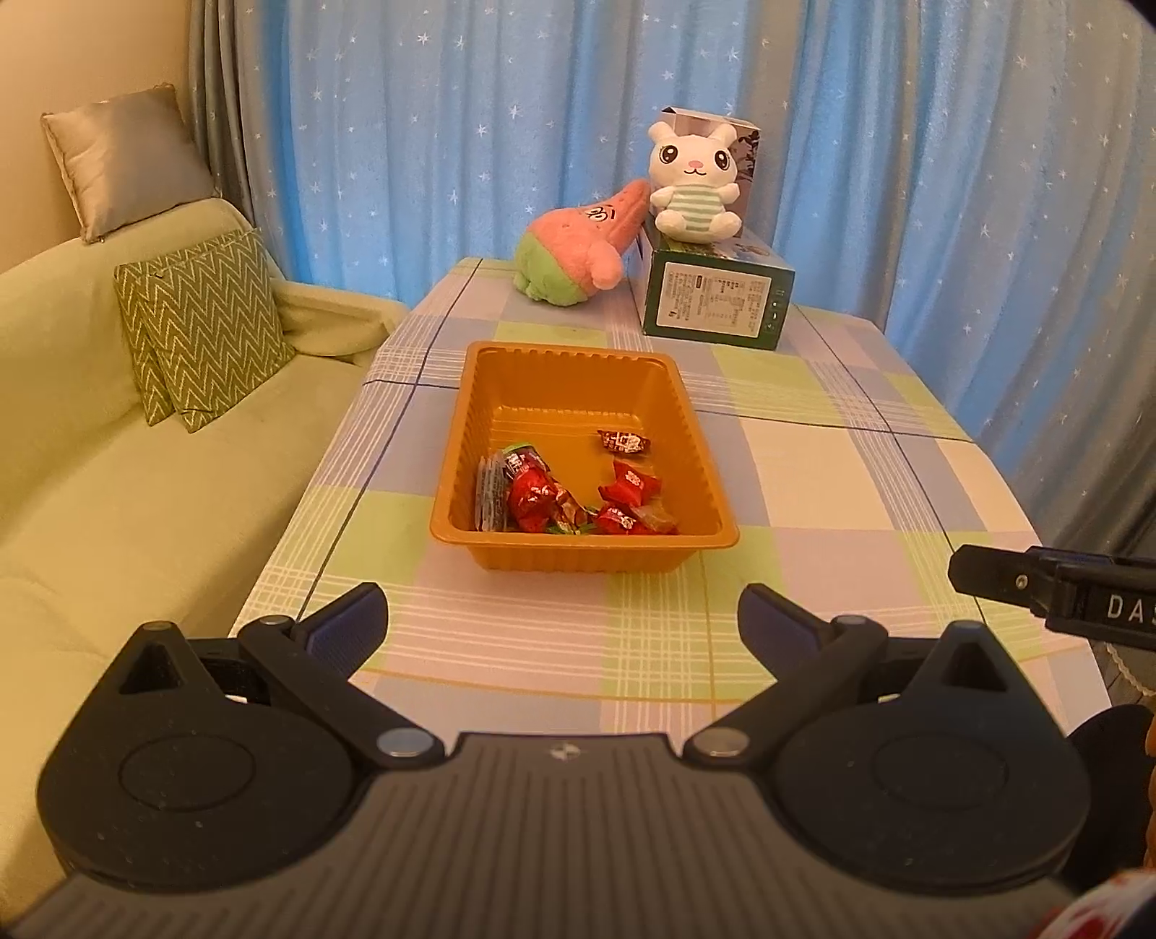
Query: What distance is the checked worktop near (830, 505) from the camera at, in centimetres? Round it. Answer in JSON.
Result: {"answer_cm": 49}
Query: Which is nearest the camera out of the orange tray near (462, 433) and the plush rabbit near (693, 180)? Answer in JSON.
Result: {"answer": "orange tray"}
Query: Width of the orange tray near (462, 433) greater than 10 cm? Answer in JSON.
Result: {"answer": true}
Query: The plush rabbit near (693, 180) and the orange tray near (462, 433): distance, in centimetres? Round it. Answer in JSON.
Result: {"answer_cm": 48}
